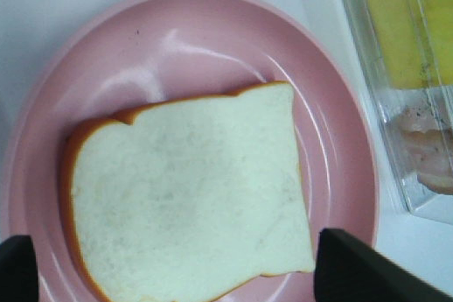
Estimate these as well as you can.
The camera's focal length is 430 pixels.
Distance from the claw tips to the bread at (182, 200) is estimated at 86 millimeters.
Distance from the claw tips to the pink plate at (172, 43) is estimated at 136 millimeters.
